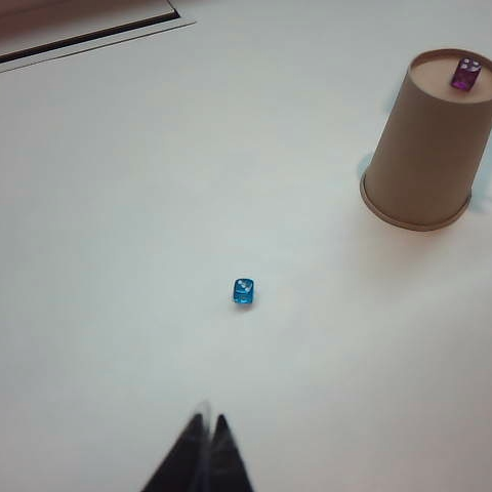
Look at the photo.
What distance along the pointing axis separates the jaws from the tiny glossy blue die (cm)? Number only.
15.9
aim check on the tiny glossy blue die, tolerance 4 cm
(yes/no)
no
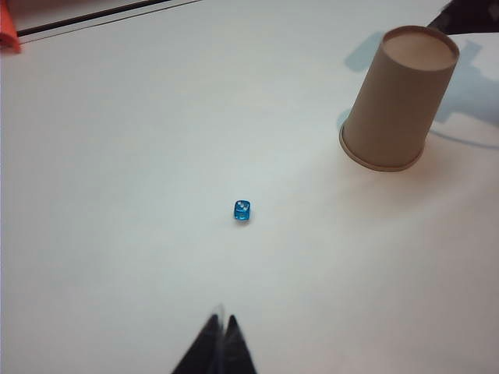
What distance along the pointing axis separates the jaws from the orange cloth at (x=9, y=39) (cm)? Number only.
34.8
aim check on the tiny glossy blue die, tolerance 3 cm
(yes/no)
no
